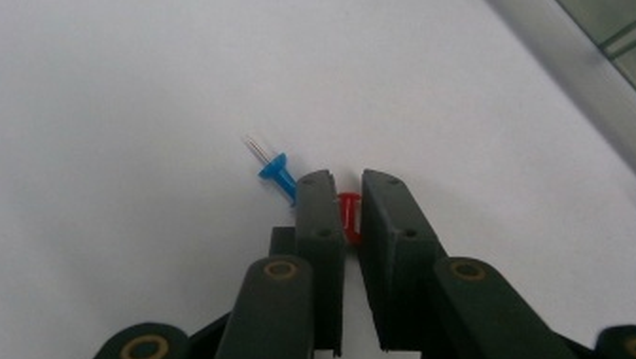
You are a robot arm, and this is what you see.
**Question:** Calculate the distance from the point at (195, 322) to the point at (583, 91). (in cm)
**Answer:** 12.3 cm

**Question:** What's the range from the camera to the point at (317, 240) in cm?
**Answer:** 7.5 cm

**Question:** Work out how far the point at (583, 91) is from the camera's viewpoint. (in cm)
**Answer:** 11.5 cm

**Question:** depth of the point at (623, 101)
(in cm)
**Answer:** 11.4 cm

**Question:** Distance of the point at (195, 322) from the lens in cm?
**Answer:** 10.9 cm

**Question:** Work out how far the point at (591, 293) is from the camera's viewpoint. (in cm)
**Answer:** 10.8 cm

